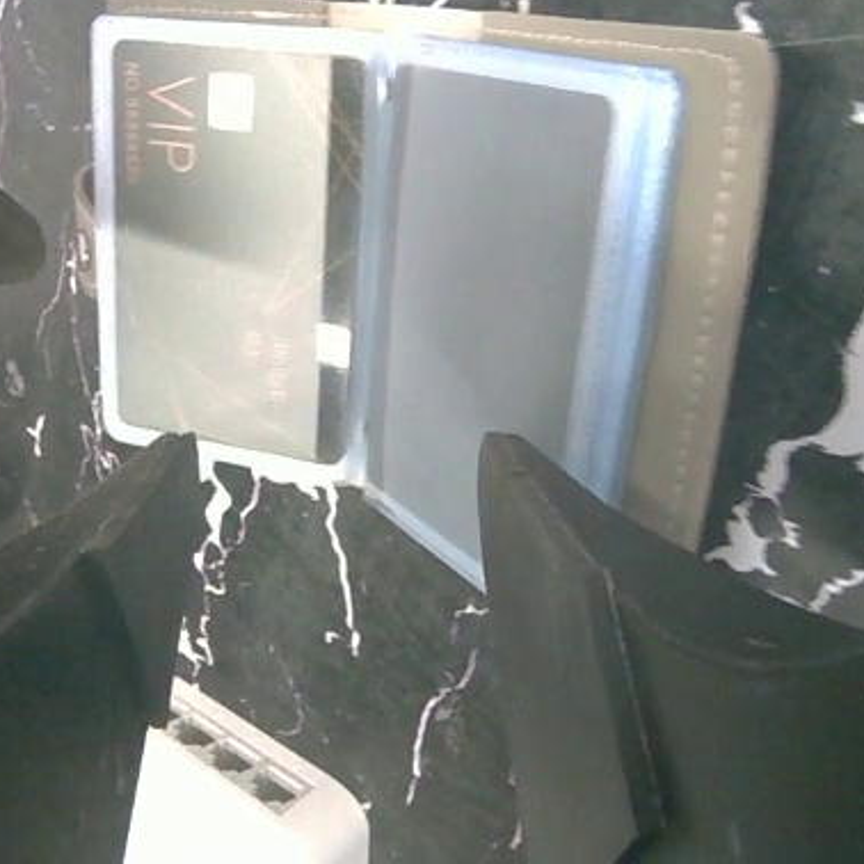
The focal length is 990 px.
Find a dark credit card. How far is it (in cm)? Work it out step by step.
Location: (236, 120)
Endpoints: (223, 442), (239, 52)
Apparent size = sqrt((239 - 223)**2 + (442 - 52)**2) = 390 px
Actual size ~ 8.4 cm
Depth = focal length * actual size / apparent size = 990 * 8.4 / 390 = 21.3 cm
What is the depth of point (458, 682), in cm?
22.2
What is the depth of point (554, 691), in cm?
9.4
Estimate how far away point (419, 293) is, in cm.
18.5
